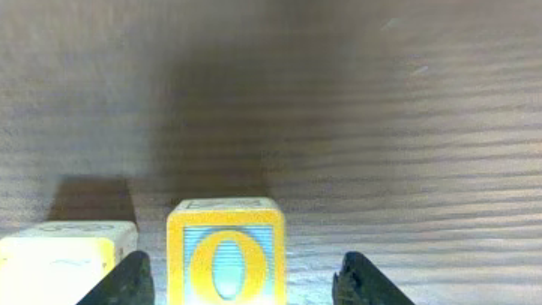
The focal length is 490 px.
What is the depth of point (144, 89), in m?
0.155
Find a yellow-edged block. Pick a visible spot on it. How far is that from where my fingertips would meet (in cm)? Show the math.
Where the fingertips would meet: at (234, 281), depth ≈ 9.5 cm
Yellow-edged block: at (227, 230), depth ≈ 12.3 cm
Forward = object depth − fingertip depth = 12.3 − 9.5 = 2.8 cm
Right of the fingertips ≈ -0.2 cm
Down from the fingertips ≈ -0.3 cm
Total distance = √(forward² + right² + down²) = √(2.8² + (-0.2)² + (-0.3)²) = 2.8 cm
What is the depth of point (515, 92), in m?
0.157
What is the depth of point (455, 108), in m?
0.156
